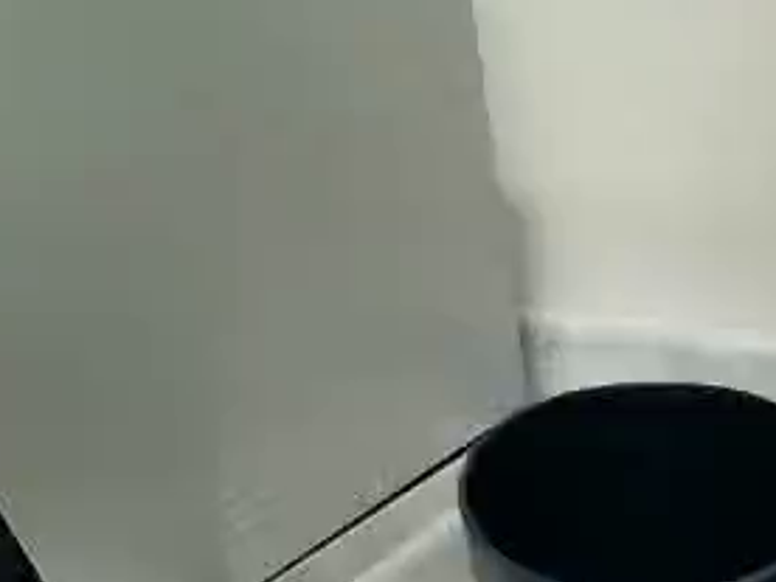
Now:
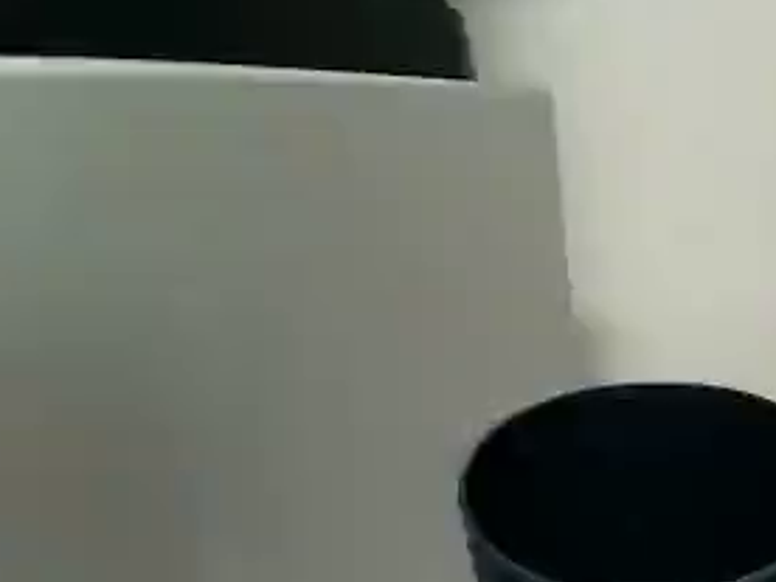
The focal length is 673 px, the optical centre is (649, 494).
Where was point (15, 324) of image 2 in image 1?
[66, 127]
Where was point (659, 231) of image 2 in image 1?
[570, 112]
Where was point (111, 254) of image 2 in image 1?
[128, 82]
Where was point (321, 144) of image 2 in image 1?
[278, 10]
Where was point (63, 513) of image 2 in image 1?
[103, 277]
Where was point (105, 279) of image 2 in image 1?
[125, 101]
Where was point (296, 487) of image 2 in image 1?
[272, 291]
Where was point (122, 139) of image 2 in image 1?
out of view
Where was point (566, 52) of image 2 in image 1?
out of view
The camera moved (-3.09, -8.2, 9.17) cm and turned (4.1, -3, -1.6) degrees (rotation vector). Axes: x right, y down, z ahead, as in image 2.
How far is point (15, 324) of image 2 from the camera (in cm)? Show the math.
In image 1: (66, 127)
Lens distortion: too large to triangulate
Estimated depth ~ 18.5 cm
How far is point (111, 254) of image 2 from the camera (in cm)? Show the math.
In image 1: (128, 82)
Lens distortion: too large to triangulate
Estimated depth ~ 20.2 cm
